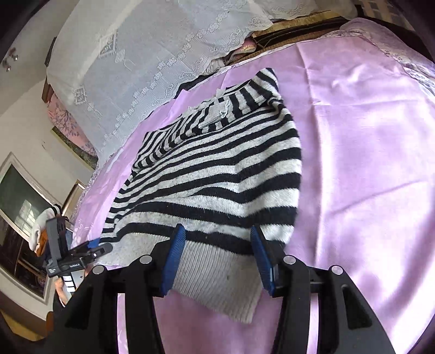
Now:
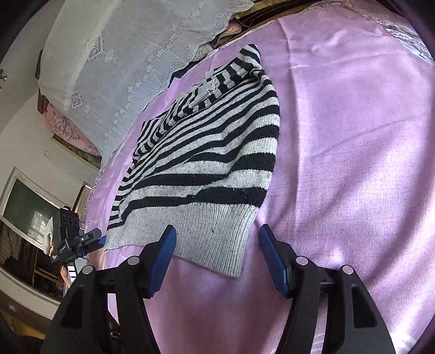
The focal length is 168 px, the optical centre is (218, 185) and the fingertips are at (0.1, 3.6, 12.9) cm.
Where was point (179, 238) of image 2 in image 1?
[188, 277]
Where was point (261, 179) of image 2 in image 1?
[282, 233]
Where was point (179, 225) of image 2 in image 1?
[188, 263]
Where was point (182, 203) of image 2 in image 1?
[190, 239]
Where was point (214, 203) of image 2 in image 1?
[230, 251]
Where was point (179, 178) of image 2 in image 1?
[187, 210]
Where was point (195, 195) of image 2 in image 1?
[206, 234]
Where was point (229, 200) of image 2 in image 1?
[245, 249]
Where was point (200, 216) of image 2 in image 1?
[213, 260]
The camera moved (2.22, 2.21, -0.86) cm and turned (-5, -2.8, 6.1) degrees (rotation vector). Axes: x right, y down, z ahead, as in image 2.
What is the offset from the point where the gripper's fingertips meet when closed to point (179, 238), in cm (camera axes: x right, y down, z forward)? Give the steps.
Same point in image 1: (188, 277)
Lens distortion: significant, but it mostly cancels in the depth
Without the rotation = (188, 277) rotated by (5, 2.8, -6.1) degrees = (206, 260)
Parallax in x = 206 - 179 = 27 px
Pixels from centre = 206 - 218 = -12 px
Depth = (focal length · move right - pixels from centre · move ahead) / parallax = (168 · 2.22 - (-12) · (-0.86)) / 27 = (372.96 - 10.32) / 27 = 362.64 / 27 = 13.4 cm
Right of the camera ≈ -3.3 cm
Down from the camera ≈ 4.5 cm
Offset = (right, down, depth) - fingertips = (-3.3, 4.5, 13.4) - (0.1, 3.6, 12.9) = (-3.4, 0.9, 0.5) cm
Between the fingers? maybe
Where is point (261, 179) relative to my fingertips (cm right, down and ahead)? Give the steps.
Same point in image 1: (282, 233)
Lens distortion: too large to triangulate
Depth by eye ≈ 11.9 cm
Right of the camera = (x - centre x) · depth / focal length = (261 - 218) · 11.9 / 168 = 3.0 cm
Down from the camera = (y - centre y) · depth / focal length = (179 - 185) · 11.9 / 168 = -0.4 cm
Offset = (right, down, depth) - fingertips = (3.0, -0.4, 11.9) - (0.1, 3.6, 12.9) = (2.9, -4.0, -1.0) cm
Between the fingers? no
